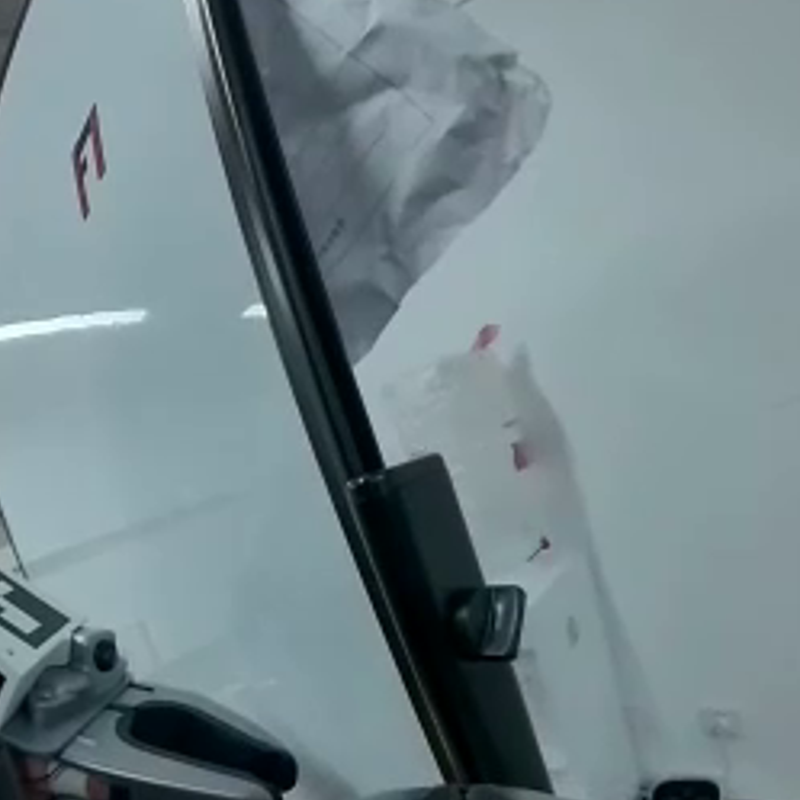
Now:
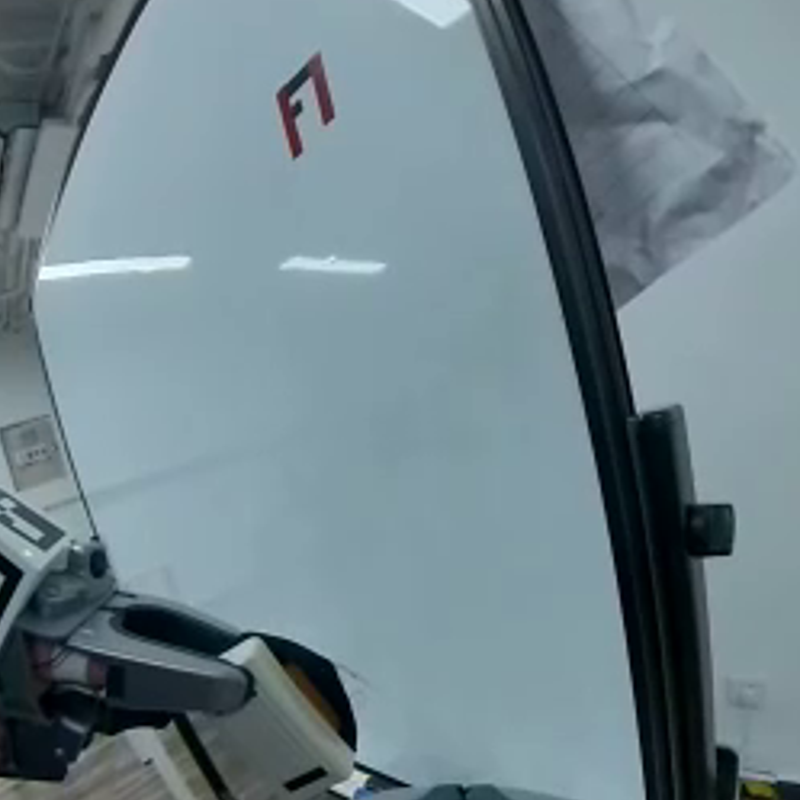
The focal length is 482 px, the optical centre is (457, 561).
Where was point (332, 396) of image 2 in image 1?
[147, 469]
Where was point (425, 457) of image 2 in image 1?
[220, 533]
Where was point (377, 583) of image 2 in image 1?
[223, 664]
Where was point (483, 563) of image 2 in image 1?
[291, 651]
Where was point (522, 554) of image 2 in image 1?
[318, 642]
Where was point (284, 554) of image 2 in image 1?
[155, 629]
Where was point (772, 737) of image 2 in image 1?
[754, 766]
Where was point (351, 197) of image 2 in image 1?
[127, 254]
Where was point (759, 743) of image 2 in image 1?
[742, 773]
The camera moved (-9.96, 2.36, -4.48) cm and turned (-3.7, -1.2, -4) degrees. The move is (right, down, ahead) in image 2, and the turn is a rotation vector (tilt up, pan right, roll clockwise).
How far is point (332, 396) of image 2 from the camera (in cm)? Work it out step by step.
Same point in image 1: (147, 469)
Lens distortion: too large to triangulate
Estimated depth ≈ 31.6 cm
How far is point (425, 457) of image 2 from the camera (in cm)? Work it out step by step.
Same point in image 1: (220, 533)
Lens distortion: too large to triangulate
Estimated depth ≈ 28.7 cm
